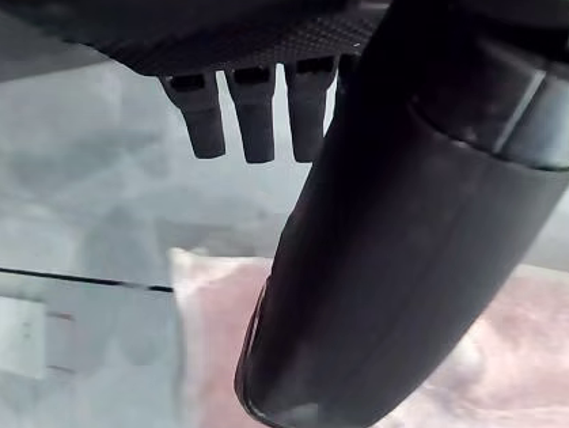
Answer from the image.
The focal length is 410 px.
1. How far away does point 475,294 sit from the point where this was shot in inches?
about 2.6 inches
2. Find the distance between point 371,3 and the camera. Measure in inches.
about 2.3 inches
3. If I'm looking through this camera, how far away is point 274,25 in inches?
about 2.6 inches
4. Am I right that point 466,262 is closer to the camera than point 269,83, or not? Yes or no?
yes
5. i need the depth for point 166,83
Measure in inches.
about 4.9 inches
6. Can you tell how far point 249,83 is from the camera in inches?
about 5.1 inches
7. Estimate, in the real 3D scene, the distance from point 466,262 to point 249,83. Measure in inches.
about 3.6 inches
